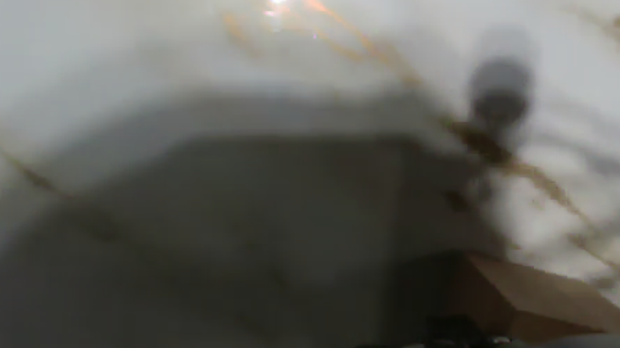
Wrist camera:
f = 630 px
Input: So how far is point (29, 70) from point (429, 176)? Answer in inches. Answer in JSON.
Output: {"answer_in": 5.8}
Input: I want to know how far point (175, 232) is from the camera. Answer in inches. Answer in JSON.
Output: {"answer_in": 9.3}
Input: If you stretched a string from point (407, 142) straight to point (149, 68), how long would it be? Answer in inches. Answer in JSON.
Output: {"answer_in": 3.8}
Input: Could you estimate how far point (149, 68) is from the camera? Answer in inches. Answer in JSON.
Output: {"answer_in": 8.8}
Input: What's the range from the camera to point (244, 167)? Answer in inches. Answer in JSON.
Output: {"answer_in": 9.2}
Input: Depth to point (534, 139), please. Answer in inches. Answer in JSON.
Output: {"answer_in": 9.5}
